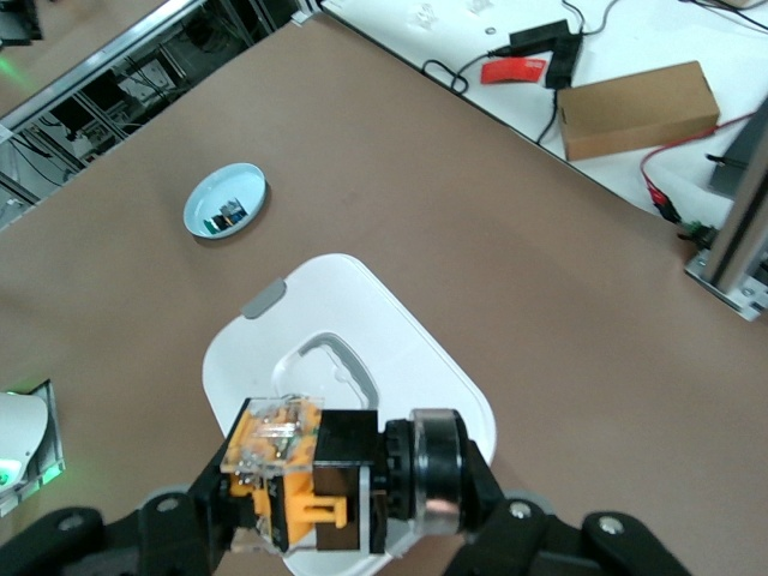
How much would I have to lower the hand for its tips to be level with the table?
42.4 centimeters
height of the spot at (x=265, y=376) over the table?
15.4 centimeters
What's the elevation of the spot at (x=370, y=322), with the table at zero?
15.4 centimeters
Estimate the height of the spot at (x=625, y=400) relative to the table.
0.0 centimeters
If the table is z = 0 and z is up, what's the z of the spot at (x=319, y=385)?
15.3 centimeters
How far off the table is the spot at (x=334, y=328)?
15.3 centimeters
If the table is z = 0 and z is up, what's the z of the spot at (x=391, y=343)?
15.4 centimeters
